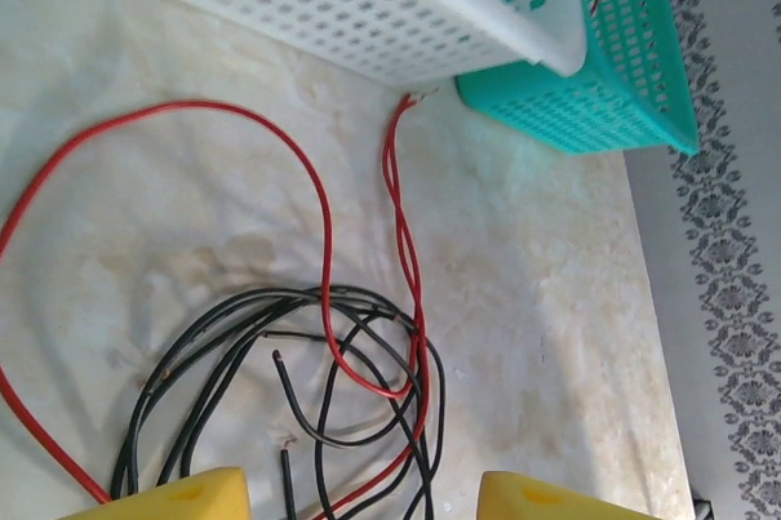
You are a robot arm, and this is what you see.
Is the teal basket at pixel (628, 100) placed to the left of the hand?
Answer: no
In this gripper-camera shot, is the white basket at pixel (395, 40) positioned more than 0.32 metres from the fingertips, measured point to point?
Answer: no
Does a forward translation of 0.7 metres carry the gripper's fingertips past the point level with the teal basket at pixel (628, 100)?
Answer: yes
